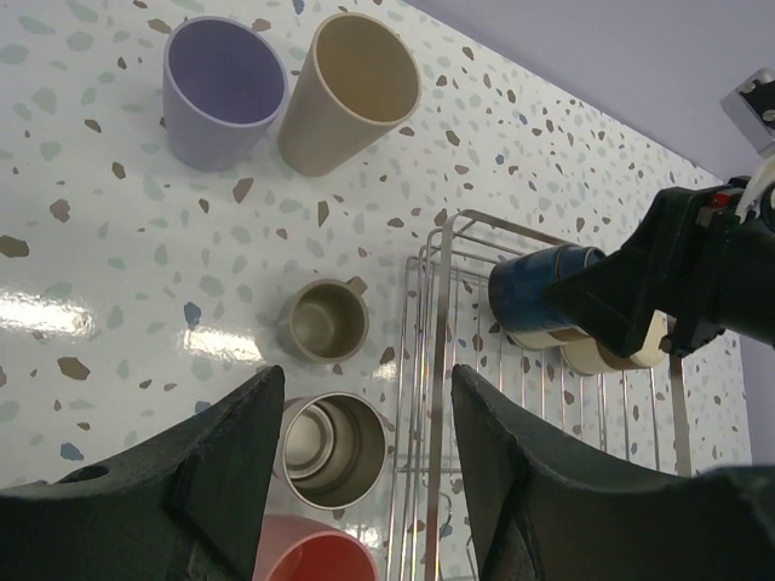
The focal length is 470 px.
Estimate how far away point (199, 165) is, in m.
0.374
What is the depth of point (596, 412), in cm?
57.8
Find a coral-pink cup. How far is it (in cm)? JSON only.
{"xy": [329, 551], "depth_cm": 31.7}
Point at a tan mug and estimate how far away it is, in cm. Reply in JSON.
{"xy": [356, 91], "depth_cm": 39.4}
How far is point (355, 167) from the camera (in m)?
0.467
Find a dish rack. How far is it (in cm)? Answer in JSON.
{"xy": [440, 339], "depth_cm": 34.8}
